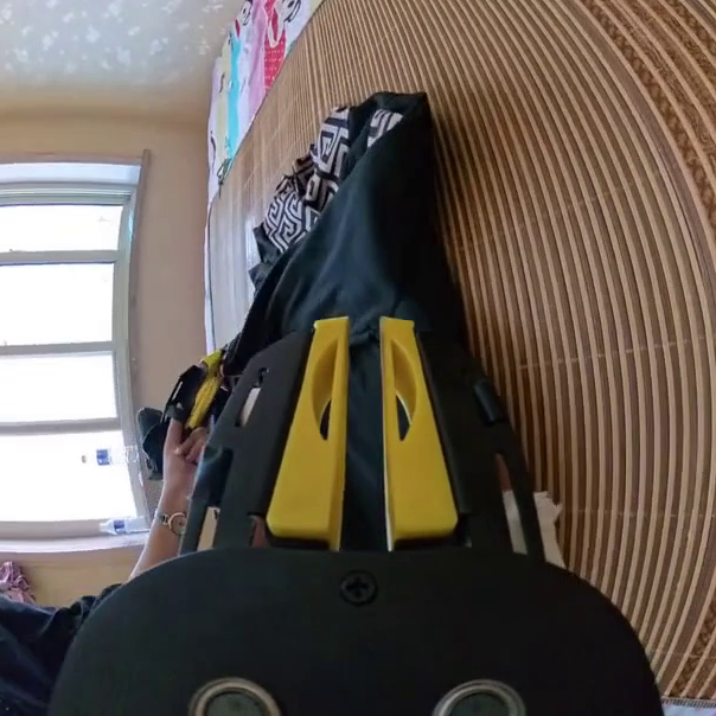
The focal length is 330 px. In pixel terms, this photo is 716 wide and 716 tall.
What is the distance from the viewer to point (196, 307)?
1.373 metres

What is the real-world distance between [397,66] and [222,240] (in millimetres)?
684

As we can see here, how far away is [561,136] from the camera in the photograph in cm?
14.4

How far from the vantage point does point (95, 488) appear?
117.2 centimetres

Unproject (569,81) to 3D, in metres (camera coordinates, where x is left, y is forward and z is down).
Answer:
(-0.127, 0.128, -0.160)

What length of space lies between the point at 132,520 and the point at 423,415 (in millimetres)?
1700

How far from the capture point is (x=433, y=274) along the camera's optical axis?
0.215m

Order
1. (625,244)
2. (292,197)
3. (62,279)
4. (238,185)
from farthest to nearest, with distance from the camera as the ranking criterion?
1. (62,279)
2. (238,185)
3. (292,197)
4. (625,244)

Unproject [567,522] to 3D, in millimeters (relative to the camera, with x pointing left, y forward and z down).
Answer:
(-127, 167, 102)

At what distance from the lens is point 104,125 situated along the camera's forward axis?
1.102 metres

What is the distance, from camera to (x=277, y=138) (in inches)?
19.00

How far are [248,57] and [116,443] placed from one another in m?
1.586

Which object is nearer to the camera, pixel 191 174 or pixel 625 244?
pixel 625 244

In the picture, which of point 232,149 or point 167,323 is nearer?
point 232,149

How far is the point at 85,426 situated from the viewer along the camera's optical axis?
1204 millimetres

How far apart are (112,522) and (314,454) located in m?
1.722

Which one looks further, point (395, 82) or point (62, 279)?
point (62, 279)

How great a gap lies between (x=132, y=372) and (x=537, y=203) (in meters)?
1.533

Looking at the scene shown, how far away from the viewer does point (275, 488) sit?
67mm

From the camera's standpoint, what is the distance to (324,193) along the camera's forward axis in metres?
0.341

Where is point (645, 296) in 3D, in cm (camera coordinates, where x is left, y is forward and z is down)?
(-14.1, 12.5, -2.7)

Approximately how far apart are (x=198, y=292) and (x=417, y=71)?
55.58 inches

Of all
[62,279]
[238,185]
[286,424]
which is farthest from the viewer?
[62,279]
